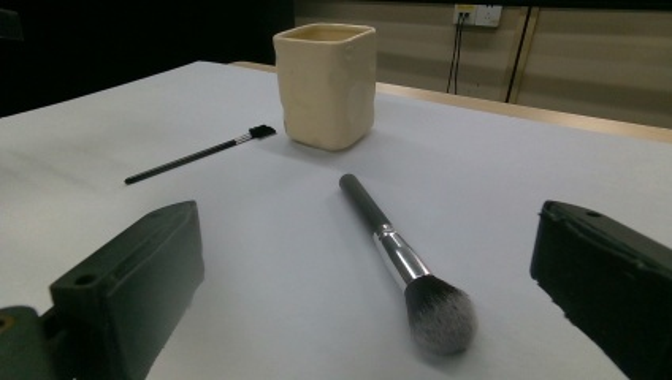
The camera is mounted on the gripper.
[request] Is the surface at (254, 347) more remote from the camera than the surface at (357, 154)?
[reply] no
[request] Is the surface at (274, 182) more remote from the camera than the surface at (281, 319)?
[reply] yes
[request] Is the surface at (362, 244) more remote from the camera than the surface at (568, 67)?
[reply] no
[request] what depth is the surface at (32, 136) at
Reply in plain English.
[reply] Somewhere near 422 mm.
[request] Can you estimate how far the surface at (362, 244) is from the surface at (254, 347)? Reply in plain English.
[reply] My estimate is 98 mm.
